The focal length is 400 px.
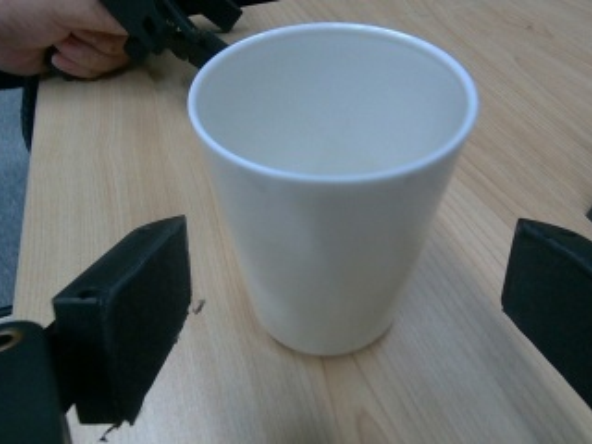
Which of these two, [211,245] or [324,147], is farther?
[211,245]

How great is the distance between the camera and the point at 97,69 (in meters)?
0.294

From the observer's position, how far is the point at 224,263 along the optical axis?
0.193 meters

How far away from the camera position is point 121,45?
28.2 centimetres

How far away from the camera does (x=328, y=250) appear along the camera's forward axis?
106 mm

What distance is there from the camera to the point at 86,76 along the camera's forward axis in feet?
0.984

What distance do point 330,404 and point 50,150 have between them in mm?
227

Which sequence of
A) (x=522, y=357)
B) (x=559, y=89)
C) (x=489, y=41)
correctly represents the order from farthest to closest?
(x=489, y=41) → (x=559, y=89) → (x=522, y=357)

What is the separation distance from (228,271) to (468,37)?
29.0cm

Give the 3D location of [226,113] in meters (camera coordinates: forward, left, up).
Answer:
(0.127, 0.022, 0.034)

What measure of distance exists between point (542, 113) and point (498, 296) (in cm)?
15.6

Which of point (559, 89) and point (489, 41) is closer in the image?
point (559, 89)

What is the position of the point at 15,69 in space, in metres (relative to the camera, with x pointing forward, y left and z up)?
(0.285, 0.197, 0.107)

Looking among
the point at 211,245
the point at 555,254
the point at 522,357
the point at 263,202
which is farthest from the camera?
the point at 211,245

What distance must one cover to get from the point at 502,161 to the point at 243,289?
0.167 meters

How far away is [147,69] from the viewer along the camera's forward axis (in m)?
0.315

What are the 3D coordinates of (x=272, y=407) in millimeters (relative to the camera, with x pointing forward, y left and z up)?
(150, 9, -69)

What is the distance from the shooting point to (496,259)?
0.617 ft

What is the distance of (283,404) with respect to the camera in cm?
15.0

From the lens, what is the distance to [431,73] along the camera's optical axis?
0.121 meters

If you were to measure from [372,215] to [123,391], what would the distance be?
0.062m

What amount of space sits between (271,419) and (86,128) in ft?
0.729
